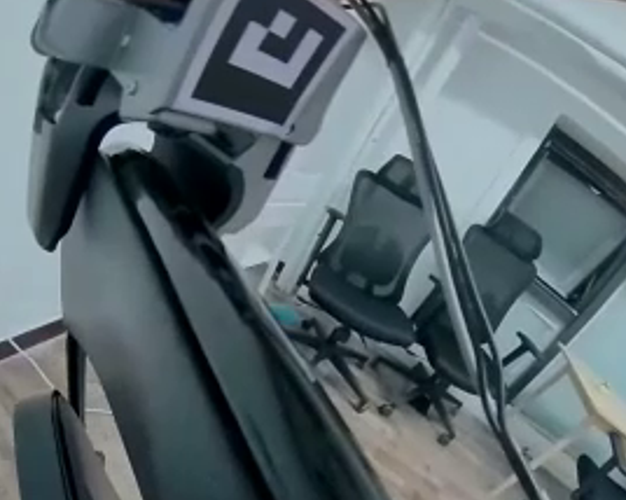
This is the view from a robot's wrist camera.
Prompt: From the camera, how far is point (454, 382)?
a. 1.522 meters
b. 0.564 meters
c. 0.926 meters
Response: a

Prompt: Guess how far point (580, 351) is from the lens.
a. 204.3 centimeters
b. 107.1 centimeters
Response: a

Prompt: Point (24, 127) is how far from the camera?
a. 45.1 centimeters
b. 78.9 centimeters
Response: b

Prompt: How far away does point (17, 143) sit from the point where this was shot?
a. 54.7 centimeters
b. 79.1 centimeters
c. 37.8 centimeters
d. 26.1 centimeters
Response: b

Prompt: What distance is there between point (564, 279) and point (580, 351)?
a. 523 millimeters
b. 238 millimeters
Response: a

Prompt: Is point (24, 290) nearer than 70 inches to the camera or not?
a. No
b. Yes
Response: b

